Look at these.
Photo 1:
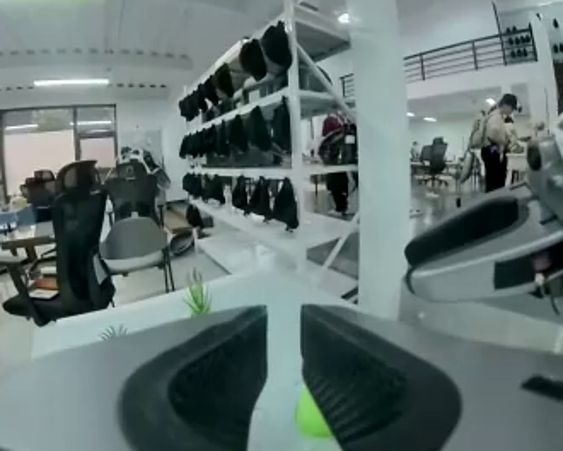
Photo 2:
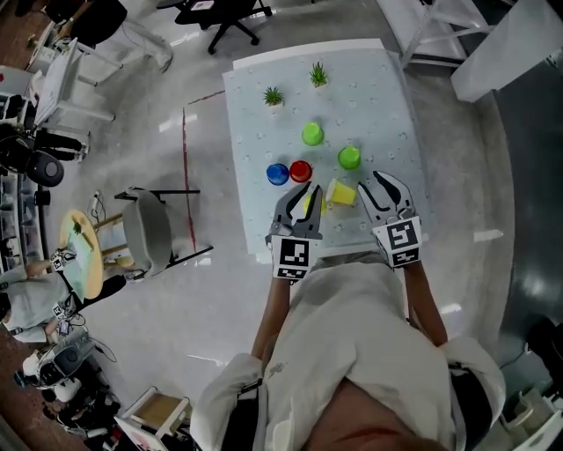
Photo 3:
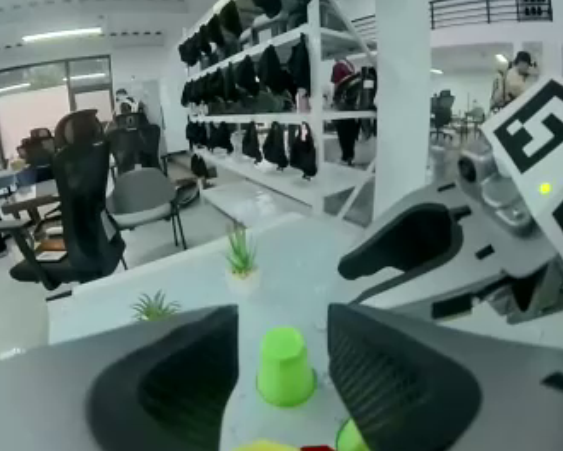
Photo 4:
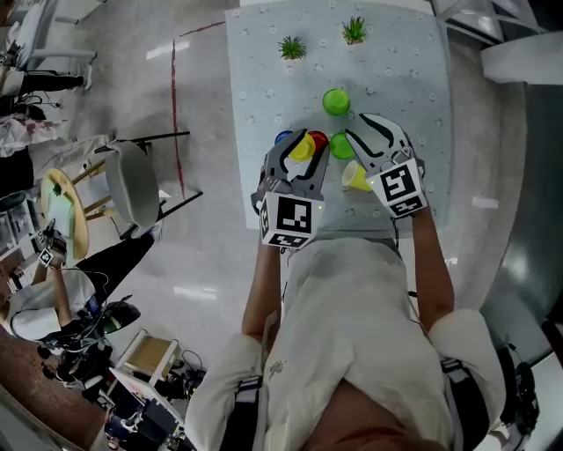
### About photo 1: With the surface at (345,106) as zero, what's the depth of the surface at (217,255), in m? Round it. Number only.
1.2

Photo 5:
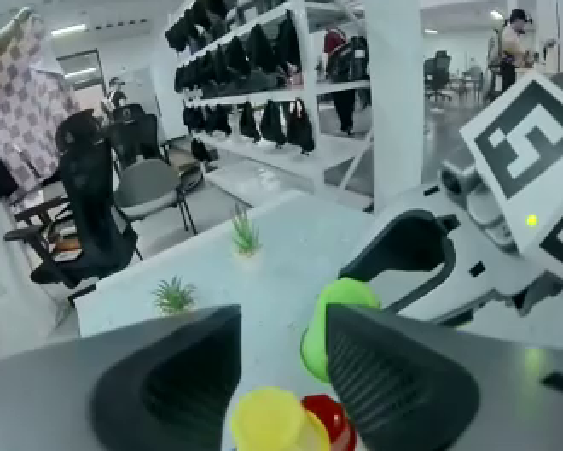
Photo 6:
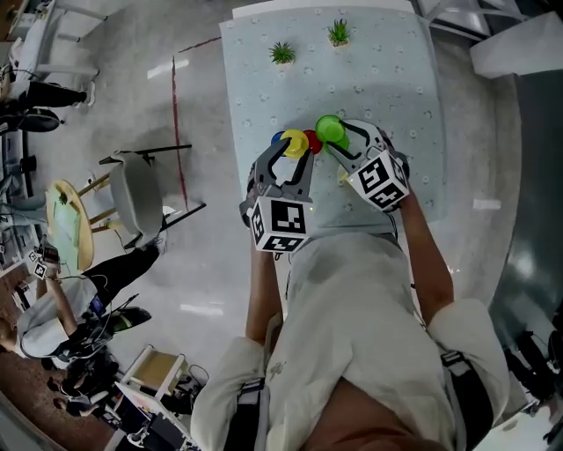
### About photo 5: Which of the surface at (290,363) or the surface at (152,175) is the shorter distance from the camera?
surface at (290,363)

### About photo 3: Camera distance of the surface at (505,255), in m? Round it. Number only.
0.1

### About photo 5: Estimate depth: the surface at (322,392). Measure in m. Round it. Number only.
0.3

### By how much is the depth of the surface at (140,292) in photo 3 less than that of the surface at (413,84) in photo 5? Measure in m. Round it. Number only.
0.7

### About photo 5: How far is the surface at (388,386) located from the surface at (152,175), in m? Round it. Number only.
1.7

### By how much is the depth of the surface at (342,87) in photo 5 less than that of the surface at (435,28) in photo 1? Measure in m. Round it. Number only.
3.6

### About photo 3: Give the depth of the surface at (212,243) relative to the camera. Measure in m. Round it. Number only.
0.6

